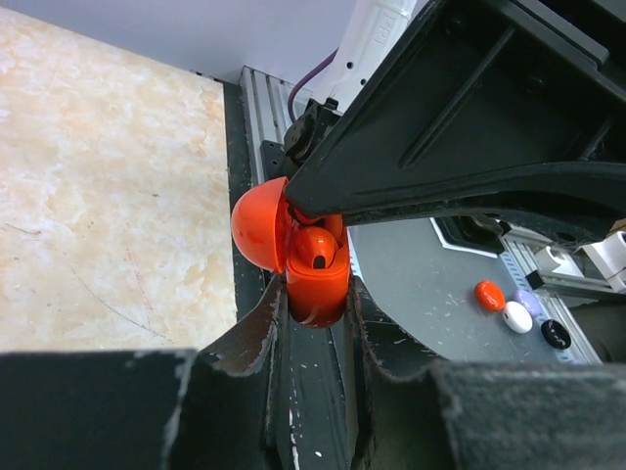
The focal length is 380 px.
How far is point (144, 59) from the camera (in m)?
0.57
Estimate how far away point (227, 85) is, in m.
0.66
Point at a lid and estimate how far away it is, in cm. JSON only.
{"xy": [259, 219], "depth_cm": 11.2}
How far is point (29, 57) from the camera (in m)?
0.46
